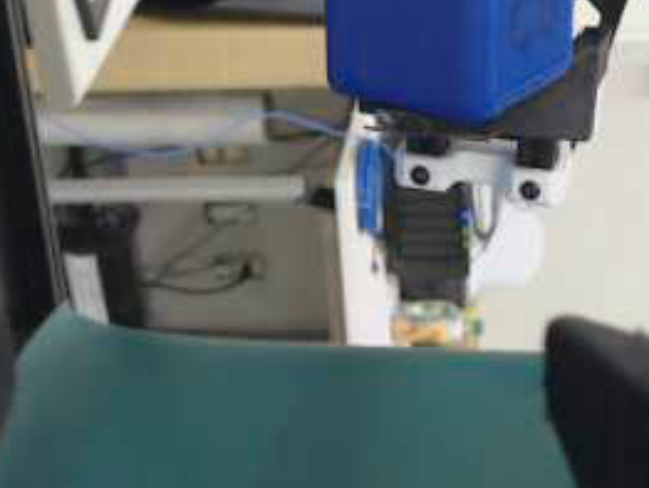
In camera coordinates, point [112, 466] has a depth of 0.85 m.
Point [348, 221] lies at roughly 2.01 m from the camera.
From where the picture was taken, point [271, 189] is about 2.07 m away.
